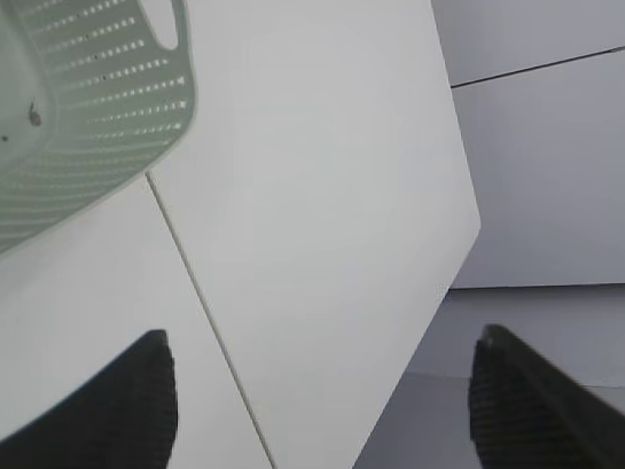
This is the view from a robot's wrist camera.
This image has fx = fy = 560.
Question: Guess how far the surface at (165, 28) is from the lens. Tell me briefly.
Answer: About 37.6 centimeters from the camera.

Question: More than 30 centimeters between the camera and the surface at (282, 344)? Yes or no?
Answer: Yes.

Question: Looking at this photo, what's the depth of the surface at (140, 435)? Tell me briefly.
Answer: Close to 9.9 centimeters.

Question: Which is farther away in this picture, the surface at (447, 443) or the surface at (475, 401)? Answer in a sentence.
Answer: I'd go with the surface at (447, 443).

Question: Report the depth value at the surface at (83, 456). Tell me briefly.
Answer: 7.7 centimeters from the camera.

Question: Tell me if the surface at (501, 432) is beyond 20 centimeters from the camera. Yes or no?
Answer: No.

